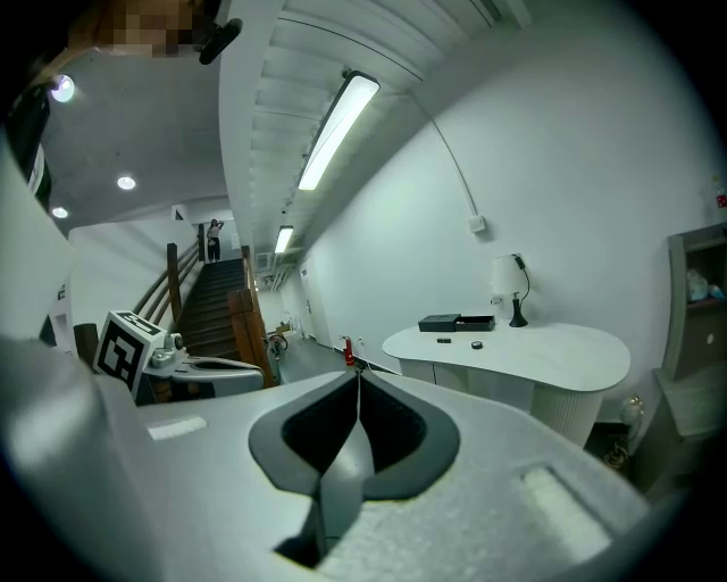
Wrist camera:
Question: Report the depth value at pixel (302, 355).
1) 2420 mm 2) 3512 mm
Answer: 2)

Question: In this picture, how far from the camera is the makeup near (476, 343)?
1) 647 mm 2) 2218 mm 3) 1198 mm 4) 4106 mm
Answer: 1)

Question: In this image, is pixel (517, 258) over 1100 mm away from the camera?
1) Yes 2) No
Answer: 2)

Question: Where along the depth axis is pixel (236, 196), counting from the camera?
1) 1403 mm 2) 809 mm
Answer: 1)

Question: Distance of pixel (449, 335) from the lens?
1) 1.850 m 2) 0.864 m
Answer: 2)

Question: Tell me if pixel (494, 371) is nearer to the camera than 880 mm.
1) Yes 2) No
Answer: 1)

